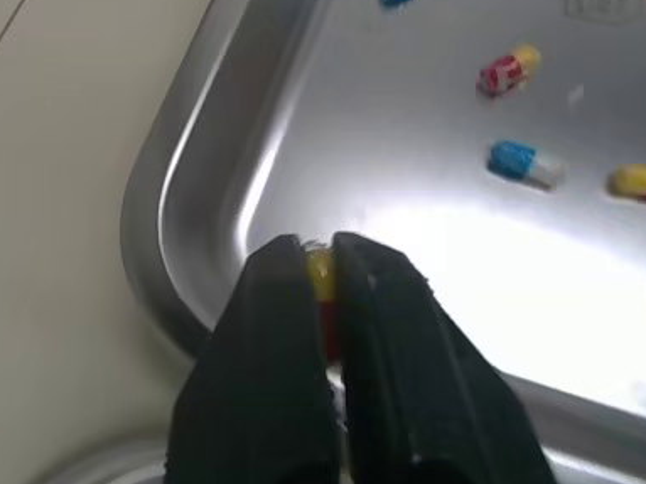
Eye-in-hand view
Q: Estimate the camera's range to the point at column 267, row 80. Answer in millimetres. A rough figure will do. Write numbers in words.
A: one hundred eighty-nine millimetres
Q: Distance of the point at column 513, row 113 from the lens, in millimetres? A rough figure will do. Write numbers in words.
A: one hundred ninety-eight millimetres
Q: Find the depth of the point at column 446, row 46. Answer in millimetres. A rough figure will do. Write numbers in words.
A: two hundred six millimetres
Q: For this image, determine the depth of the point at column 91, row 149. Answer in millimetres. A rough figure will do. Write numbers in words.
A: one hundred eighty-nine millimetres
